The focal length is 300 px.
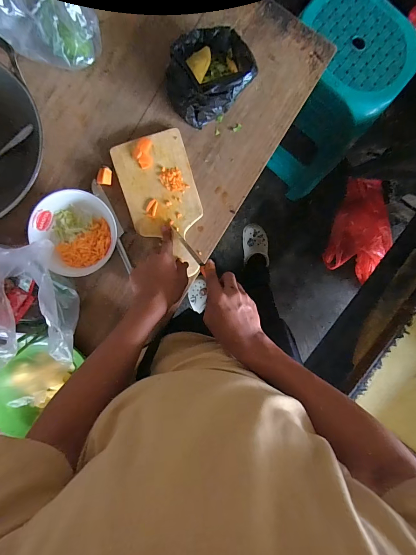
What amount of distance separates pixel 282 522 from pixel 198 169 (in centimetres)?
56.3

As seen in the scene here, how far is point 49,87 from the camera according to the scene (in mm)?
579

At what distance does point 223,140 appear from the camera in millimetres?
604

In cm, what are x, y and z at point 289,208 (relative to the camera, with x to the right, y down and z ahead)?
(36.8, -31.1, 134.0)

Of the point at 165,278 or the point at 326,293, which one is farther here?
the point at 326,293

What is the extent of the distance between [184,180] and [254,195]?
78.3cm

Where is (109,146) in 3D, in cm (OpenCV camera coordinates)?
(-19.8, -26.4, 60.2)

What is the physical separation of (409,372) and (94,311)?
69.6cm

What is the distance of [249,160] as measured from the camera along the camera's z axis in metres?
0.60

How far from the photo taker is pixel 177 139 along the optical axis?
587mm

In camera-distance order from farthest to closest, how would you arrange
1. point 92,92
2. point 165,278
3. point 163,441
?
point 92,92, point 165,278, point 163,441

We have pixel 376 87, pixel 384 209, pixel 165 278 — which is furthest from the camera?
pixel 384 209

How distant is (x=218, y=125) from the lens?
0.60m

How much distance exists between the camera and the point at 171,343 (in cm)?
50.9

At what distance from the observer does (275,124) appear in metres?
0.60

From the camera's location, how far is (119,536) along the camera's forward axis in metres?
0.16

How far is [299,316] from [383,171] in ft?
2.53

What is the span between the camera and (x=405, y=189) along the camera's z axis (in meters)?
1.28

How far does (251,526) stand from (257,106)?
65.4 cm

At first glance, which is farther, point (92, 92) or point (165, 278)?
point (92, 92)

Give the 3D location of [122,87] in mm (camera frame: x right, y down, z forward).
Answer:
(-168, -375, 589)

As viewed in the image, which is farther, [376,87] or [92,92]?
[376,87]

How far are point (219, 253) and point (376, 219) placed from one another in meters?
0.71
